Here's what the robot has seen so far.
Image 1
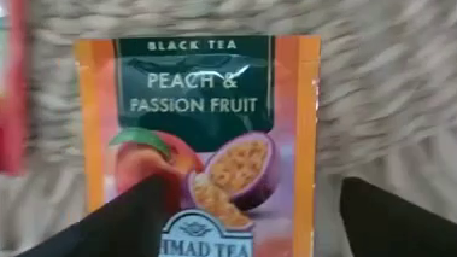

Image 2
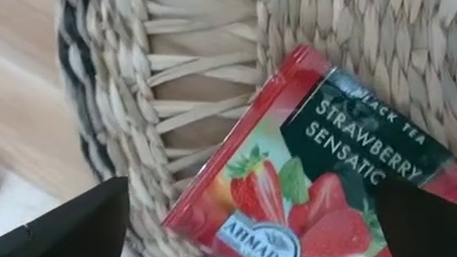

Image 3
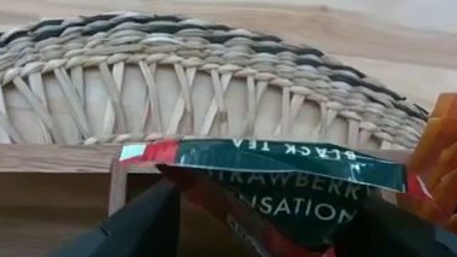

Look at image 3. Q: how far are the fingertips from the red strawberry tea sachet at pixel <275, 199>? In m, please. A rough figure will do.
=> 0.03 m
